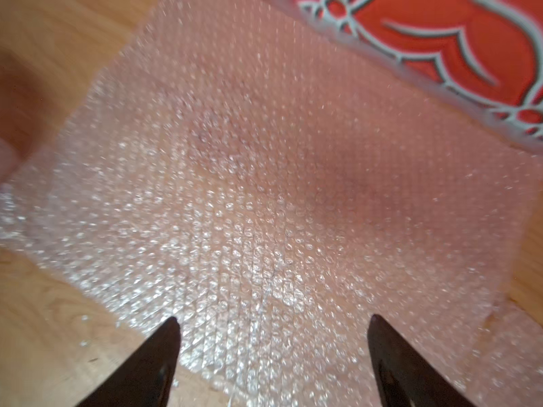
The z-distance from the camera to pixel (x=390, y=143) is nine inches.
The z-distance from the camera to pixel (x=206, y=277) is eight inches.
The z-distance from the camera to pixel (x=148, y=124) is eight inches.
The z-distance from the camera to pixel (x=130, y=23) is nine inches.
